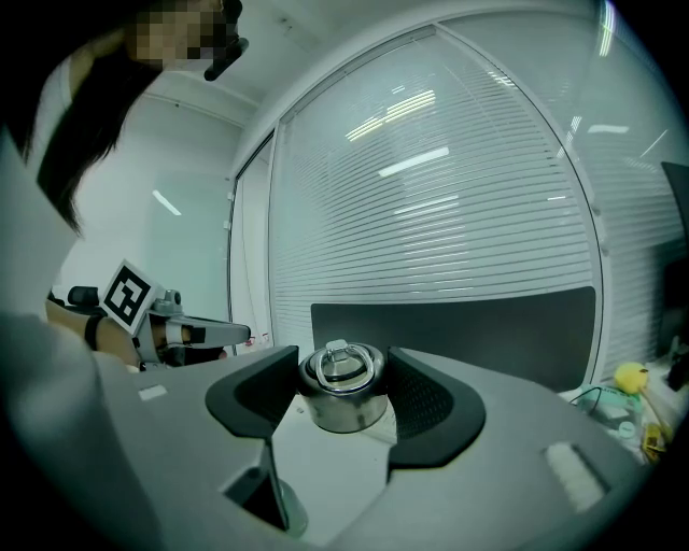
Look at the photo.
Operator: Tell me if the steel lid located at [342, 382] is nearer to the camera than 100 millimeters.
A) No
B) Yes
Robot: B
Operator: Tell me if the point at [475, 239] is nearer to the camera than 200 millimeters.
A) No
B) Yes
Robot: A
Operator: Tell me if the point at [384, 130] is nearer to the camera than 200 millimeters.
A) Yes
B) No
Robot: B
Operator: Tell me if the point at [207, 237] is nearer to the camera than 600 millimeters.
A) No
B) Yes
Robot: A
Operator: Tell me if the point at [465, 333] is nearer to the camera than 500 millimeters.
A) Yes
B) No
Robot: A
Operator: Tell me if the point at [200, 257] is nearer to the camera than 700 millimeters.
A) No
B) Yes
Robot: A
